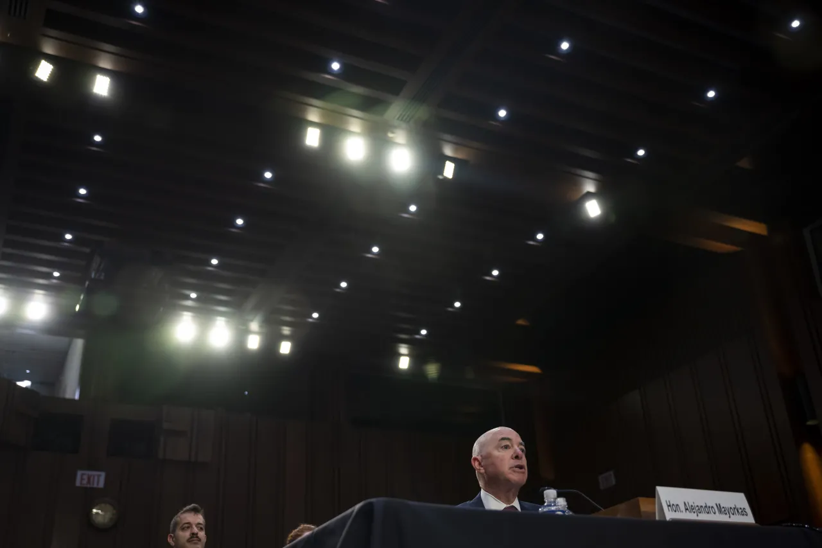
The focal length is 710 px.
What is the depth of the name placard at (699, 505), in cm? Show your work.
Opposite edges: (655, 503), (750, 507)
True size ≈ 31.4 cm
Size in the image = √((750 - 655)² + (507 - 503)²) = 95 px
Distance = focal length · true size / size in the image = 710 · 31.4 / 95 = 234.7 cm
